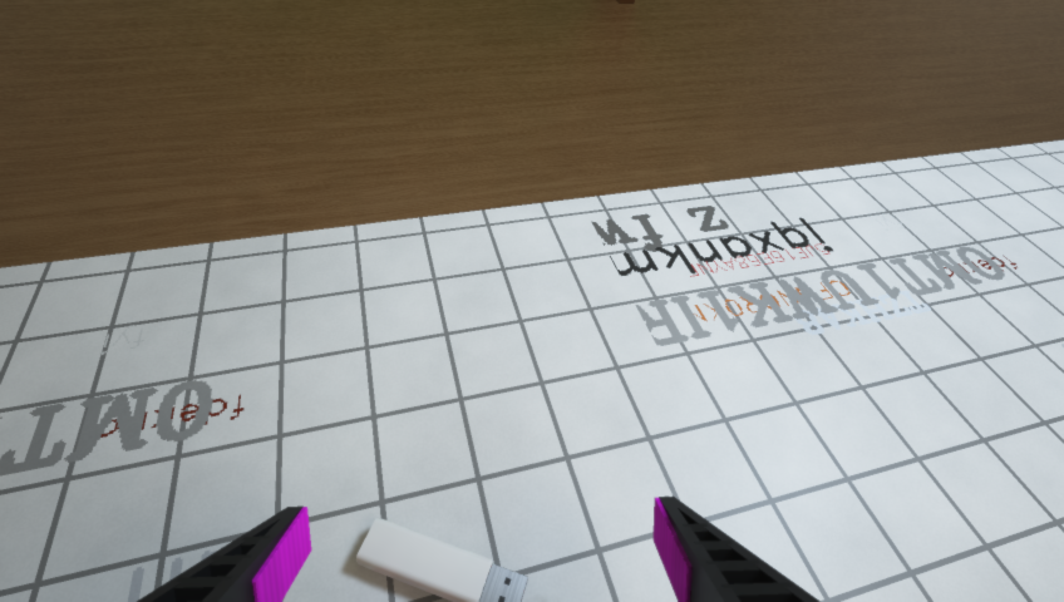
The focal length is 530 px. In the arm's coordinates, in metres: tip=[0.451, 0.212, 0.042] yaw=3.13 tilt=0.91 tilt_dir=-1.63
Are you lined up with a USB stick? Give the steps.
USB stick: at (437, 566)
Going straight down, the gripper lands at: (482, 558)
Error right in the image ≈ -0.014 m
Error up in the image ≈ -0.002 m
Image right, in the arm's axes = (cos(yaw), sin(yaw)) = (cos(3.13), sin(3.13)) = (-1.000, 0.012)
Image up, in the arm's axes = (-sin(yaw), cos(yaw)) = (-0.012, -1.000)
Move = error right · image right + error up · image up = -0.014 · (-1.000, 0.012) + (-0.002) · (-0.012, -1.000) = (0.014, 0.002) m
Target = tip + move = (0.451, 0.212) + (0.014, 0.002) = (0.465, 0.214) m
Distance to move = √(0.014² + 0.002²) = 0.014 m
Lined up (within 0.02 m)? 0.014 < 0.02, so yes
